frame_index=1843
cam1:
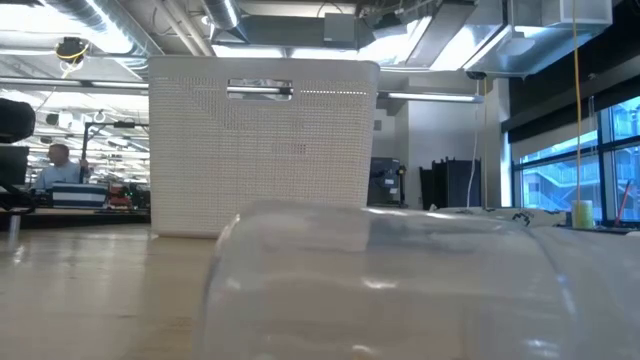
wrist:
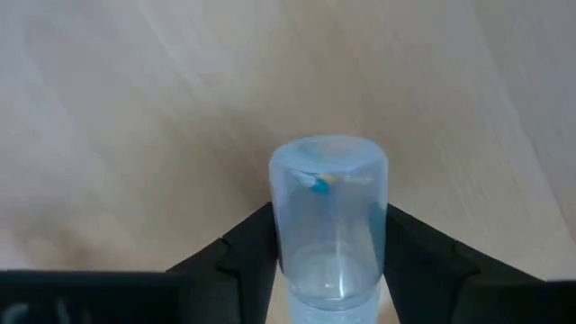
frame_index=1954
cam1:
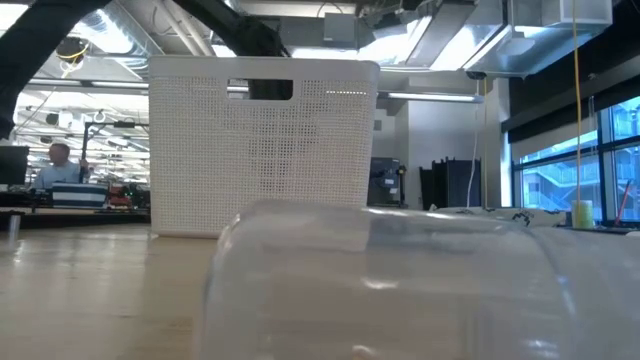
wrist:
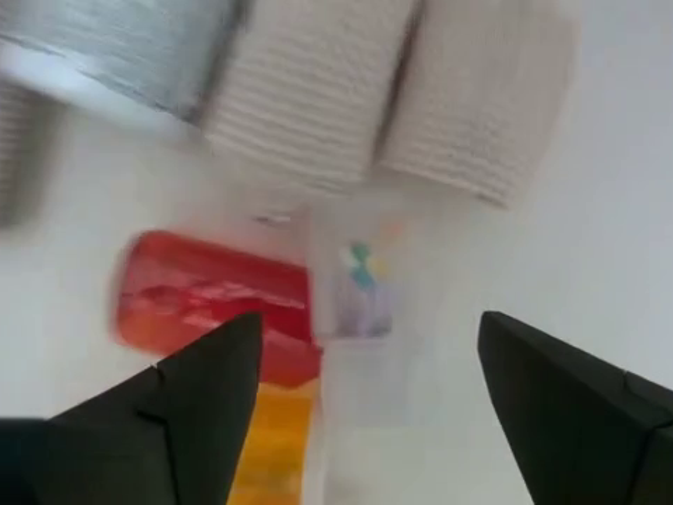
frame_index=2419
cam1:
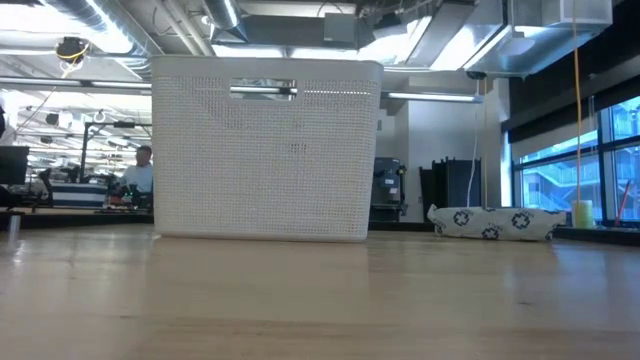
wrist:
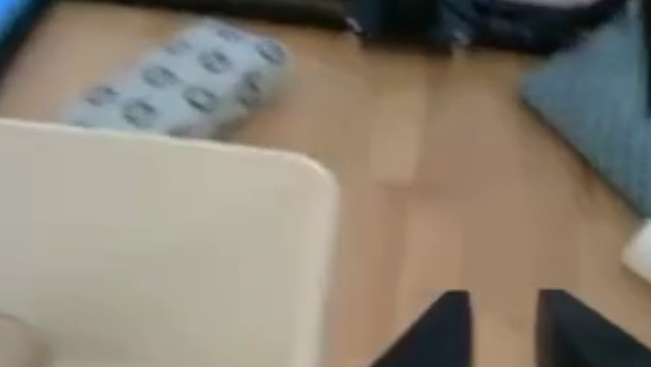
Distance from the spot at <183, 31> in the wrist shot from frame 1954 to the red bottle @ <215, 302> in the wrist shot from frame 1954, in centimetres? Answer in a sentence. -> The red bottle @ <215, 302> in the wrist shot from frame 1954 and the spot at <183, 31> in the wrist shot from frame 1954 sit about 7.8cm from each other.
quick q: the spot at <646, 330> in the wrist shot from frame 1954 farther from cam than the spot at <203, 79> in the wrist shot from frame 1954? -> Yes.
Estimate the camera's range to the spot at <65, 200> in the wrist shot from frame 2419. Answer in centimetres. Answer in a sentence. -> The z-distance from the camera to the spot at <65, 200> in the wrist shot from frame 2419 is 36.5cm.
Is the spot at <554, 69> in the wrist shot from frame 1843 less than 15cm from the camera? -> Yes.
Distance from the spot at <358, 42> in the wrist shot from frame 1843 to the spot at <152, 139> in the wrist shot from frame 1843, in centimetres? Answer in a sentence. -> Measured in 3D, the distance from the spot at <152, 139> in the wrist shot from frame 1843 to the spot at <358, 42> in the wrist shot from frame 1843 is 7.8cm.
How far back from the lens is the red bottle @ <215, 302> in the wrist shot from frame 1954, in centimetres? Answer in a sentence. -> In camera coordinates, the red bottle @ <215, 302> in the wrist shot from frame 1954 has a depth of 14.3cm.
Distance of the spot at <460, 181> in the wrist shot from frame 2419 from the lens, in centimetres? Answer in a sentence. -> Measured from the camera, the spot at <460, 181> in the wrist shot from frame 2419 is 60.2cm away.
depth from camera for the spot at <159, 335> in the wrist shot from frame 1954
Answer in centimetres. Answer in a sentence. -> The spot at <159, 335> in the wrist shot from frame 1954 lies at roughly 14.2cm from the camera.
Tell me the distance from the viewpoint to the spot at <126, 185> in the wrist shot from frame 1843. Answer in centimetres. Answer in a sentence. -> Measured from the camera, the spot at <126, 185> in the wrist shot from frame 1843 is 10.9cm away.
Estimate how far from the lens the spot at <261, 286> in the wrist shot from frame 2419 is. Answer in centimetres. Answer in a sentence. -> The spot at <261, 286> in the wrist shot from frame 2419 is at a depth of 39.1cm.
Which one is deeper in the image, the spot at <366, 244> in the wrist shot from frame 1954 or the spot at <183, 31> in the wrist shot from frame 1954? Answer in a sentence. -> Out of the spot at <183, 31> in the wrist shot from frame 1954 and the spot at <366, 244> in the wrist shot from frame 1954, the one further from the camera is the spot at <366, 244> in the wrist shot from frame 1954.
